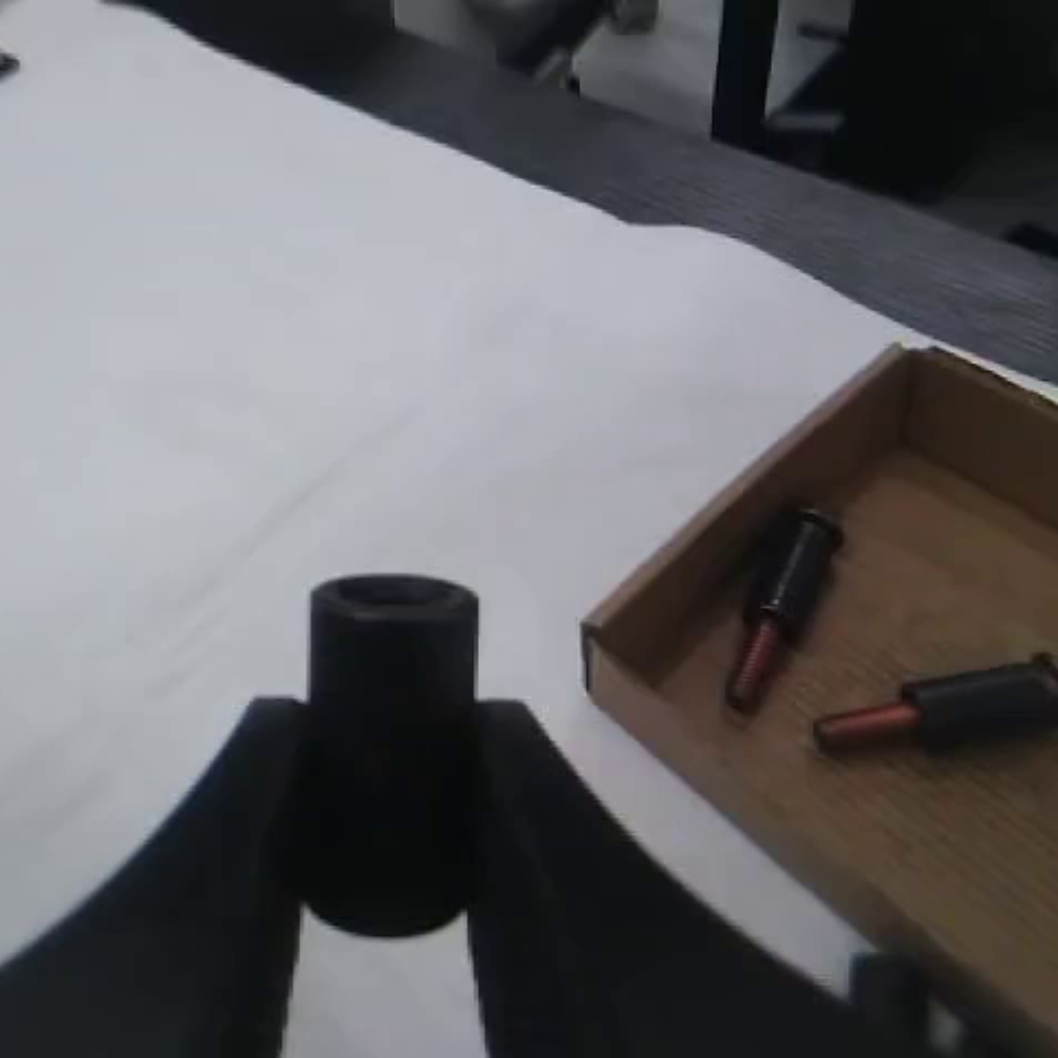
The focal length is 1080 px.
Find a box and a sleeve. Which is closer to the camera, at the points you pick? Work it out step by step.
Box: at (719, 673), depth: about 33.2 cm
Sleeve: at (391, 664), depth: about 10.5 cm
Compare the depths: 10.5 < 33.2
Closer to the camera: sleeve
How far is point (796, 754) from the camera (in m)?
0.31
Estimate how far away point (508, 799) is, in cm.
9.4
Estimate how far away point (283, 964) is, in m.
0.10
